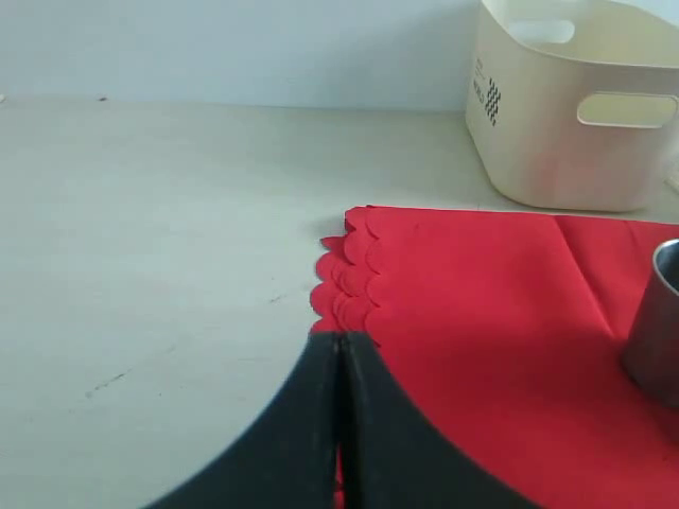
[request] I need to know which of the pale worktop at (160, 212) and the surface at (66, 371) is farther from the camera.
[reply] The pale worktop at (160, 212)
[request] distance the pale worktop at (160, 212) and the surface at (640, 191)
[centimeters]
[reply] 42.1 cm
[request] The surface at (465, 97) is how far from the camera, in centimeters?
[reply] 65.3 cm
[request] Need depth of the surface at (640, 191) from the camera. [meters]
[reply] 0.462 m
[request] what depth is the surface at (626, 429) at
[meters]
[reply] 0.294 m
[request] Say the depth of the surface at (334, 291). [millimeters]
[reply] 381 mm
